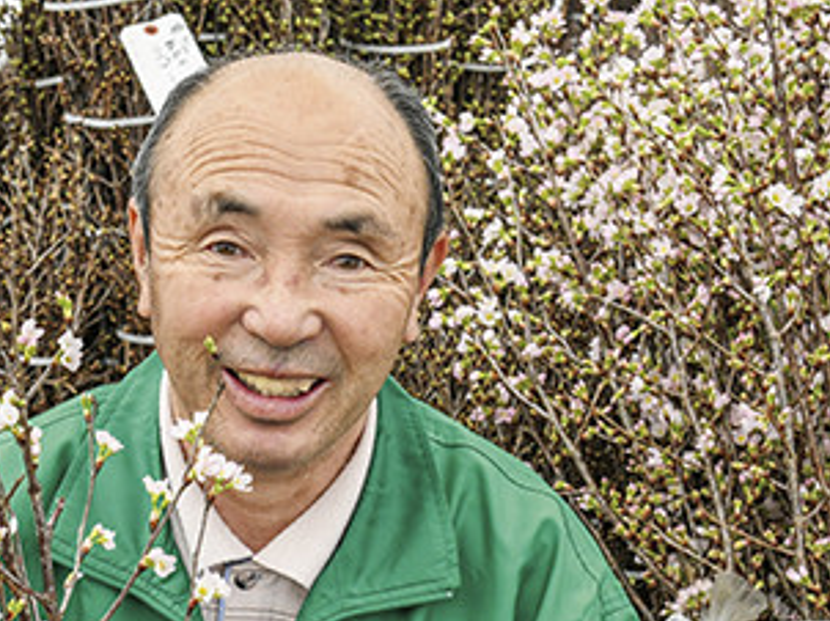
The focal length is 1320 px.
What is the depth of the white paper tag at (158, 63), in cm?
301.4
